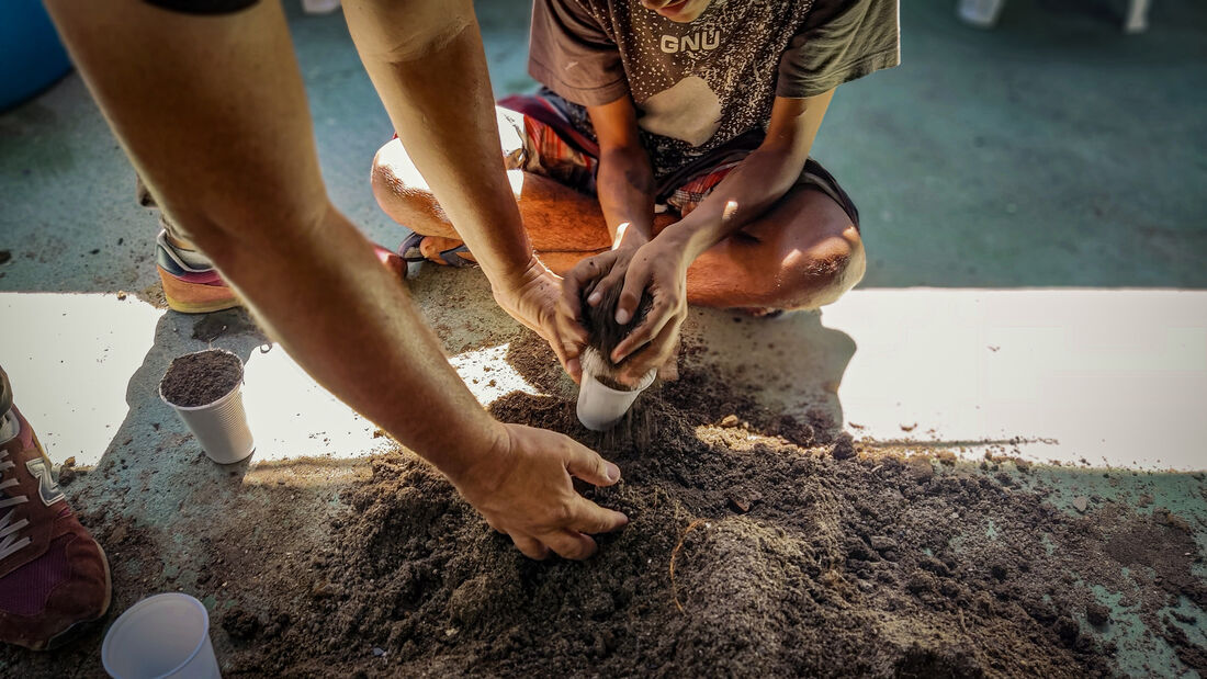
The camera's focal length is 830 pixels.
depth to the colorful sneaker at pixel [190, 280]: 82.0 cm
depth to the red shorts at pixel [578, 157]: 89.3 cm
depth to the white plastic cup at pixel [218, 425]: 67.5 cm
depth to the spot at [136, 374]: 79.2 cm
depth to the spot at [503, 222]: 68.1 cm
